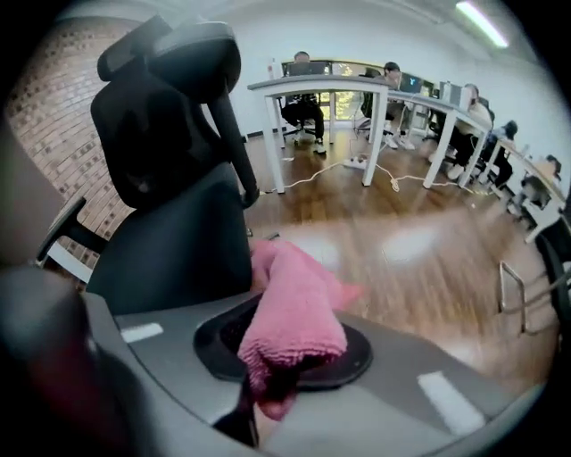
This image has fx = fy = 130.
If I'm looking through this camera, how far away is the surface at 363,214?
791 mm
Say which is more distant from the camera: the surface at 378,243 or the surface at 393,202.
the surface at 393,202
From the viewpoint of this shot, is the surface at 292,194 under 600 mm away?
no
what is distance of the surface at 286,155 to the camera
1441 mm
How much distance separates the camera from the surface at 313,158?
1328 mm
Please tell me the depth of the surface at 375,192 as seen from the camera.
898 mm
